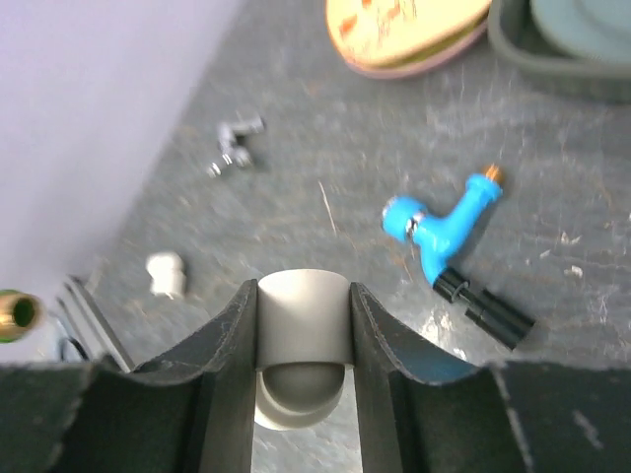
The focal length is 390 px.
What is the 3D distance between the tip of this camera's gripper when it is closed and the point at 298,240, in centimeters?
27.7

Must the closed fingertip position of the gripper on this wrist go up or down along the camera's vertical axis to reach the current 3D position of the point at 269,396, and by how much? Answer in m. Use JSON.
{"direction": "down", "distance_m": 0.030}

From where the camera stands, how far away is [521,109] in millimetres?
329

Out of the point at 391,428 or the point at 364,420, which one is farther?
the point at 364,420

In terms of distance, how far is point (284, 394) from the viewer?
0.12 m

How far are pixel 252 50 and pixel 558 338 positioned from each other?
54.0 cm

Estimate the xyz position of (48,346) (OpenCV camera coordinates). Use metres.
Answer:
(-0.464, 0.191, 0.669)

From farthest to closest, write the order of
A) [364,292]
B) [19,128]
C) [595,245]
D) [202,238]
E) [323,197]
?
[19,128] → [202,238] → [323,197] → [595,245] → [364,292]

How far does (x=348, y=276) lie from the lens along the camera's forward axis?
0.38 m

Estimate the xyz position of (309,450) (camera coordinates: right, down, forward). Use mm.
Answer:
(-4, 194, 349)

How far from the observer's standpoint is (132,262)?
0.60 meters

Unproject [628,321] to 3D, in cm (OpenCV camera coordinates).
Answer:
(20.7, 5.5, 25.1)

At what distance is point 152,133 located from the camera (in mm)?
686

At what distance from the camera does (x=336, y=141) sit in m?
0.43

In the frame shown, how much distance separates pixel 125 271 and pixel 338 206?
1.263 feet

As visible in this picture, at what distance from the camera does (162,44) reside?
64.2 centimetres

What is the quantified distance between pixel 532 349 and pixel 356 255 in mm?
168

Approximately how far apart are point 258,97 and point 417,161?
10.74 inches

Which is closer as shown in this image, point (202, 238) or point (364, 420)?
point (364, 420)

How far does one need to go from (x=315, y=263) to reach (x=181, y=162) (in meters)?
0.32

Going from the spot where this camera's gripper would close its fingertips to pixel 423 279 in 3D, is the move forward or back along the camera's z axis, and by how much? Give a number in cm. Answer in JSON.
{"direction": "forward", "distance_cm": 18.6}

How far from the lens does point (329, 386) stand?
121 mm

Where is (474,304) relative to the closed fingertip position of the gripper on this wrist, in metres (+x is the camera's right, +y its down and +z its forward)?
(0.118, 0.028, 0.127)

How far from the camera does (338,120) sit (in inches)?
17.44

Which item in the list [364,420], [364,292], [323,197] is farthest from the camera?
[323,197]

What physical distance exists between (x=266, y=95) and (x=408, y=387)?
52.6cm
